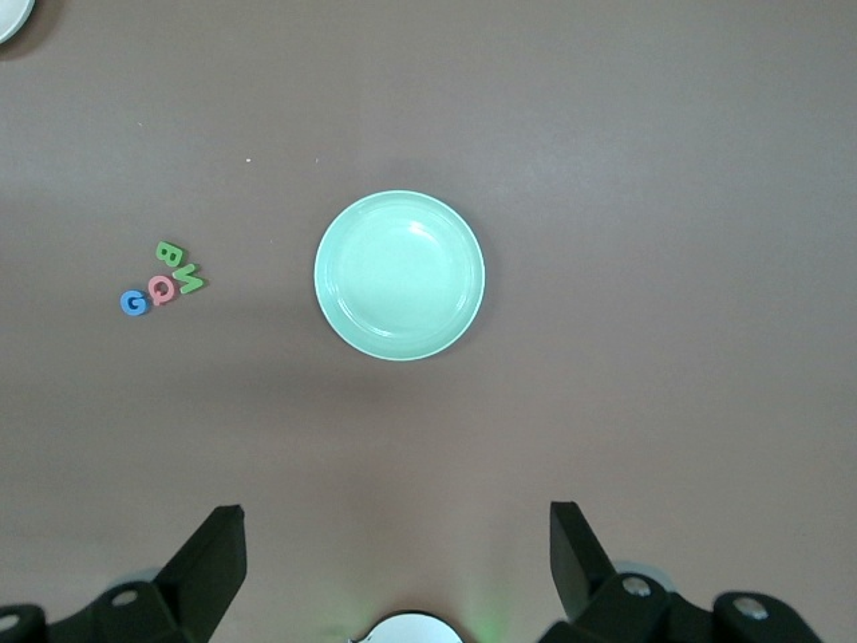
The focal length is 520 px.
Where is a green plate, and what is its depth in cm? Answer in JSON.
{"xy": [399, 267], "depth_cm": 62.2}
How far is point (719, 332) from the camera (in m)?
0.625
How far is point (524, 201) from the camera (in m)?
0.606
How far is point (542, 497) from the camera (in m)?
0.673
